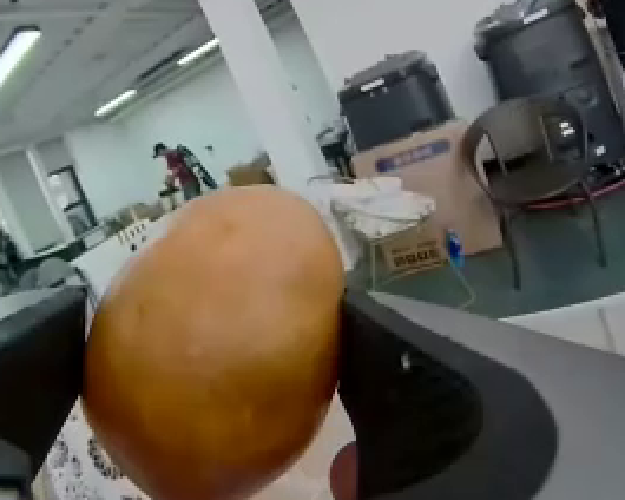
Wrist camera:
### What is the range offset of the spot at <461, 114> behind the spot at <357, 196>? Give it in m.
~0.86 metres.

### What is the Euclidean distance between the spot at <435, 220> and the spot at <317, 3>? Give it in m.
~1.66 metres.

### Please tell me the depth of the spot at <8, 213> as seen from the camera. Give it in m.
~3.98 metres.

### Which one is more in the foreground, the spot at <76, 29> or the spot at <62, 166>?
The spot at <76, 29>.

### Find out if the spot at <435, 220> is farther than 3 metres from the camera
No.

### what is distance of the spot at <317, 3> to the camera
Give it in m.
~2.14 metres.

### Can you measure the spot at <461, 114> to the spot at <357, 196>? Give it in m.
~1.35 metres.

